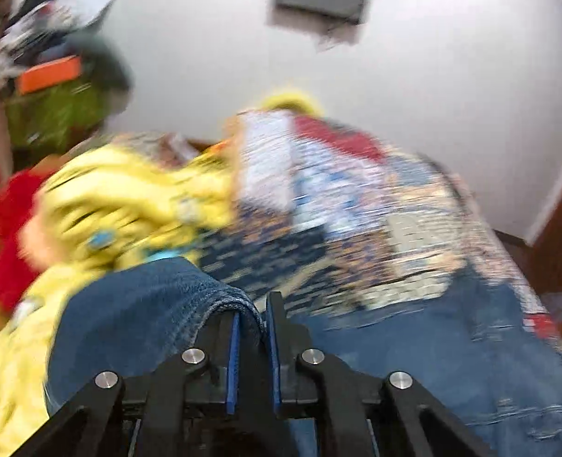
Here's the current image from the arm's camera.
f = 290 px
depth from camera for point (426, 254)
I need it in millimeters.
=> 435 millimeters.
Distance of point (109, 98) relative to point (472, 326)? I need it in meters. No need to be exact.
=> 1.73 meters.
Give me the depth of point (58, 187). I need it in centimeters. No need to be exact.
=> 28 centimeters.
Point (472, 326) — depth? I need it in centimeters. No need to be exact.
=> 31 centimeters.
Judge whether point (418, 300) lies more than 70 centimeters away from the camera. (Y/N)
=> N.
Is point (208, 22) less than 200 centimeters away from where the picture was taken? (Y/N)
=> Y.
